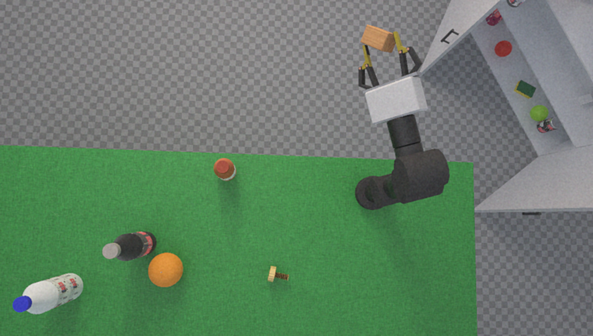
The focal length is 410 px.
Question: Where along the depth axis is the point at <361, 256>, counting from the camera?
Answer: Looking through the camera, the point at <361, 256> is about 107.2 cm away.

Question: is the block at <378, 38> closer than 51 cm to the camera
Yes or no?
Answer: No.

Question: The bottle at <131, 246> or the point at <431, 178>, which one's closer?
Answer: The nearer to the camera, of the point at <431, 178> and the bottle at <131, 246>, is the point at <431, 178>.

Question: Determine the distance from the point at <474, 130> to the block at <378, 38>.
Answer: The block at <378, 38> lies at a distance from the point at <474, 130> of about 147.1 cm.

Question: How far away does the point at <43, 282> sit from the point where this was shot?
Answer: The point at <43, 282> is at a depth of 87.9 cm.

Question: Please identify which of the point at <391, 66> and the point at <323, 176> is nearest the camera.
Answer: Of the point at <391, 66> and the point at <323, 176>, nearest the camera position is the point at <323, 176>.

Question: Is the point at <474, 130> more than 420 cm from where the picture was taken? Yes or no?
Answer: No.

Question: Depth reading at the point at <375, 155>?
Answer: The camera's distance to the point at <375, 155> comes out to 196.7 cm.

